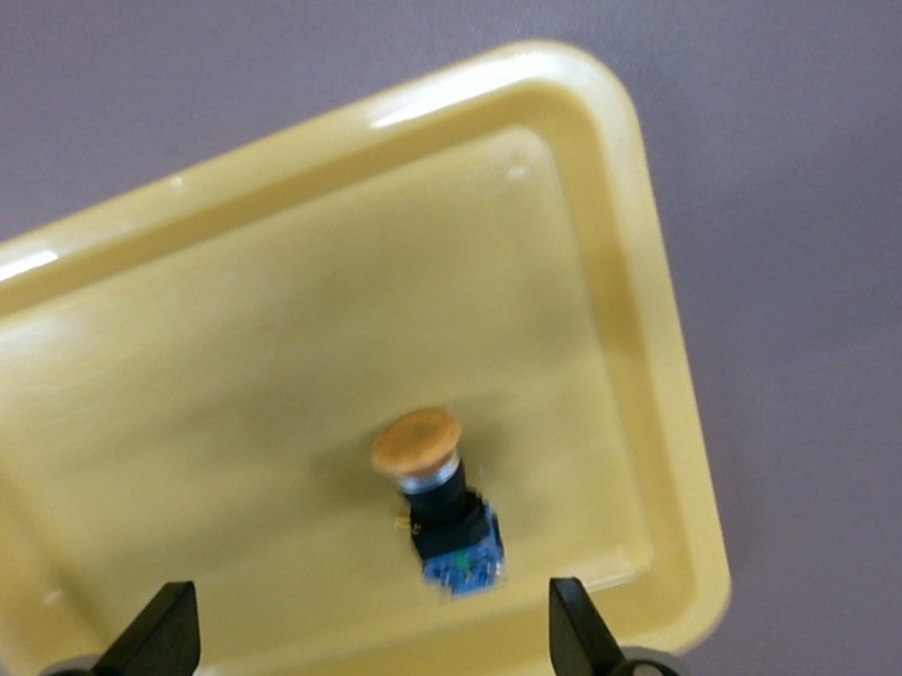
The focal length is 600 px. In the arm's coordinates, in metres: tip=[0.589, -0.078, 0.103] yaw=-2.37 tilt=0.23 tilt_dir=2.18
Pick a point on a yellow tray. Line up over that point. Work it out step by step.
Yellow tray: at (160, 378)
Going straight down, the gripper lands at: (393, 438)
Offset right in the picture ≈ -0.101 m
Offset up in the picture ≈ 0.022 m
Picture right, in the arm's axes = (cos(yaw), sin(yaw)) = (cos(-2.37), sin(-2.37)) = (-0.717, -0.697)
Picture up, in the arm's axes = (-sin(yaw), cos(yaw)) = (0.697, -0.717)
Move = offset right · picture right + offset up · picture up = -0.101 · (-0.717, -0.697) + 0.022 · (0.697, -0.717) = (0.088, 0.055) m
Target = tip + move = (0.589, -0.078) + (0.088, 0.055) = (0.677, -0.023) m
Distance to move = √(0.088² + 0.055²) = 0.104 m
Lined up before the move (within 0.02 m)? 0.104 ≥ 0.02, so no
